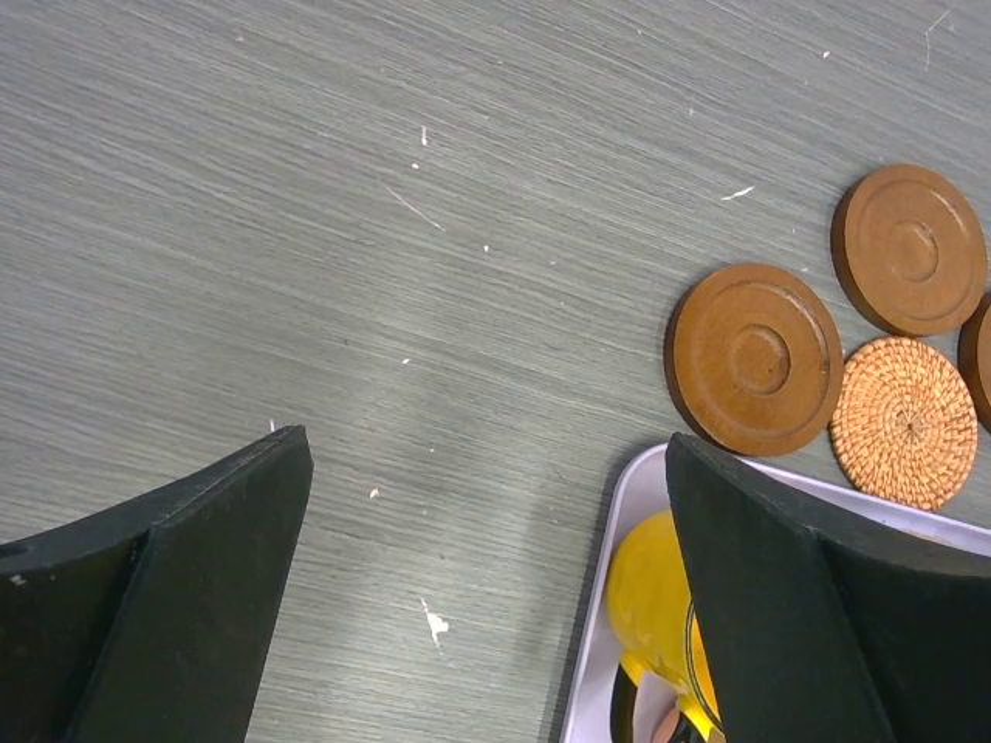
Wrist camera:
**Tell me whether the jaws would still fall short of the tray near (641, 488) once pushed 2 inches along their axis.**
Yep

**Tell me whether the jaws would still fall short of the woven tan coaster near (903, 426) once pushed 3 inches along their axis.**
Yep

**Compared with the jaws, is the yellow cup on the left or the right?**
Right

